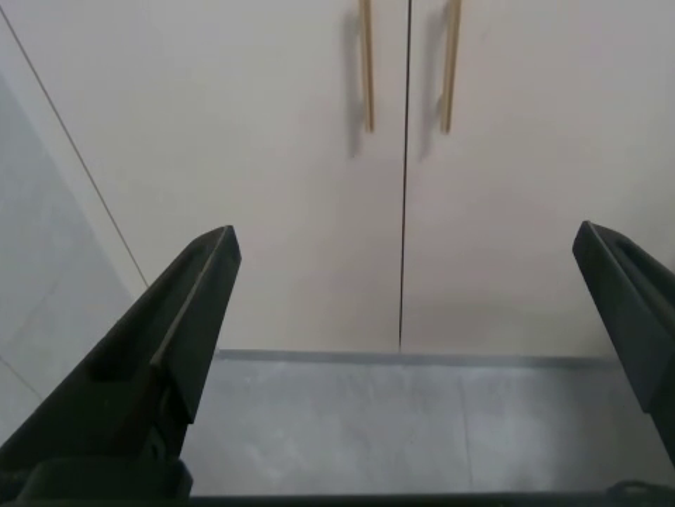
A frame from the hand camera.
Question: Which is nearer to the camera, would you say: the spot at pixel (x=356, y=448) or the doors seen at (x=208, y=168)?
Answer: The doors seen at (x=208, y=168)

Question: What's the range from the camera to the spot at pixel (x=381, y=464)? Report lengths in mm. Roughly is fine.
Answer: 779 millimetres

Question: Given the spot at pixel (x=438, y=82) and the spot at pixel (x=549, y=288), return the one farther from the camera.
Answer: The spot at pixel (x=549, y=288)

Question: Which one is farther, camera-wise: the spot at pixel (x=467, y=196) or the spot at pixel (x=291, y=49)?
Answer: The spot at pixel (x=467, y=196)

Question: Give the depth of the spot at pixel (x=544, y=469) relative to the camera. Report lengths in mm. Roughly is fine.
Answer: 748 millimetres

Question: How far is the spot at pixel (x=549, y=288) located from the doors seen at (x=208, y=168)? Report lengths in mm. Roughly is fine.
Answer: 496 millimetres

